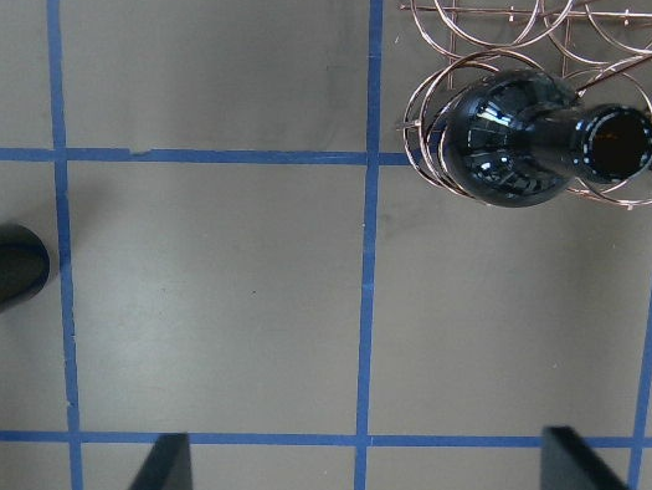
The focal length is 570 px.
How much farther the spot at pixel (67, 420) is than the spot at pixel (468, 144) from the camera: 21 centimeters.
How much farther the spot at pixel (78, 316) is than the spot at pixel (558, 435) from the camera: 33 centimeters.
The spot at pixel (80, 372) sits 48 centimeters from the camera.
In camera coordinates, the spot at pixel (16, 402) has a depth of 49 centimeters.
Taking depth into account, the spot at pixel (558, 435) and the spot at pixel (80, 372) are 44 centimeters apart.
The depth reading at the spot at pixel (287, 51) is 43 centimeters.
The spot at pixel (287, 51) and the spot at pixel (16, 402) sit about 37 centimeters from each other.
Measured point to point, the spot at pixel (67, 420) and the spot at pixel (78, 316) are 9 centimeters apart.
